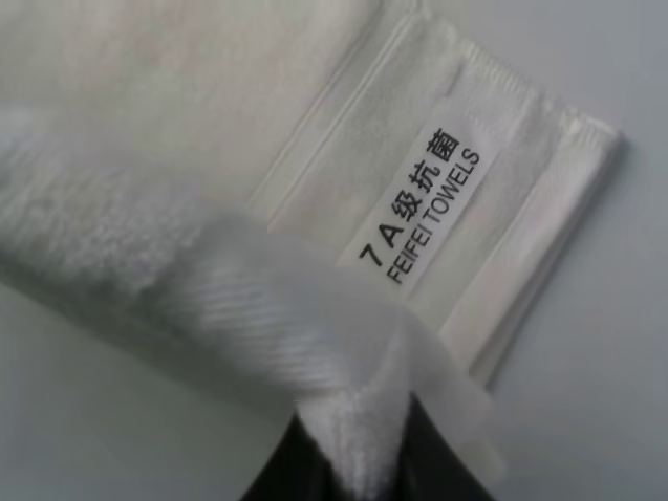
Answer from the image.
> What is the depth value of the point at x=576, y=394? Roughly is fine. Say it as you would aloud.
Twenty-four centimetres.
> Depth estimate for the label located at x=424, y=204, please. Roughly is fine. Say it as you would aloud.
Twenty-four centimetres.
> Taking 16 centimetres as the threshold, is the point at x=178, y=162 beyond it from the camera? Write 1 for yes and 0 for no.
1
